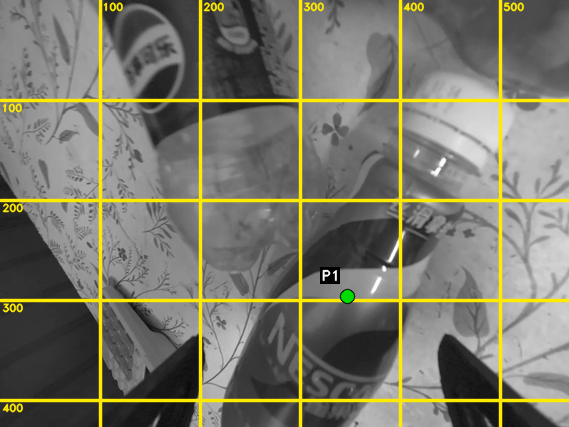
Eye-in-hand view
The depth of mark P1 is 0.076 m.
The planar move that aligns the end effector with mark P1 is 0.010 m right and 0.031 m up.
